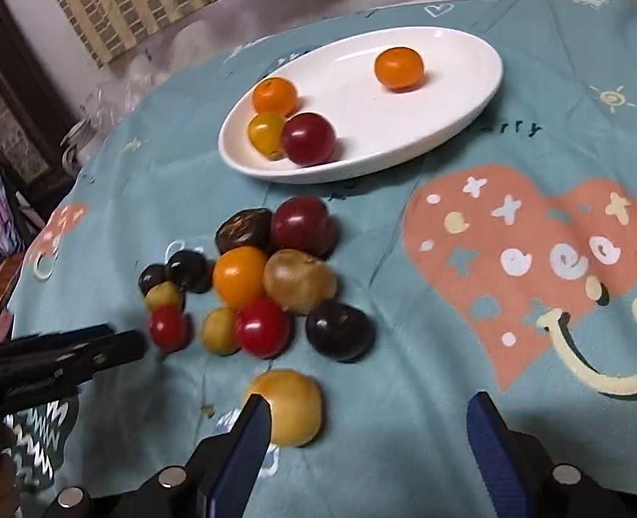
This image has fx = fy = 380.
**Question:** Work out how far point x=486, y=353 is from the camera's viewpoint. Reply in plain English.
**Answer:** Relative to the camera, point x=486, y=353 sits at a depth of 161 millimetres.

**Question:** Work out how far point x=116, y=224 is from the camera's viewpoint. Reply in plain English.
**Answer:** Relative to the camera, point x=116, y=224 sits at a depth of 391 millimetres.

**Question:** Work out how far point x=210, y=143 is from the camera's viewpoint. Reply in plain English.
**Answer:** Relative to the camera, point x=210, y=143 sits at a depth of 405 millimetres.

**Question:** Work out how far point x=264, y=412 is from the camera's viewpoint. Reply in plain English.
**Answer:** Relative to the camera, point x=264, y=412 sits at a depth of 106 millimetres.

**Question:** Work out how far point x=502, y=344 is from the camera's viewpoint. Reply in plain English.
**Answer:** Relative to the camera, point x=502, y=344 sits at a depth of 160 millimetres.

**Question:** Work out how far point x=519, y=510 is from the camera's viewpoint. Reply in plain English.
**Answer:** Relative to the camera, point x=519, y=510 sits at a depth of 58 millimetres.

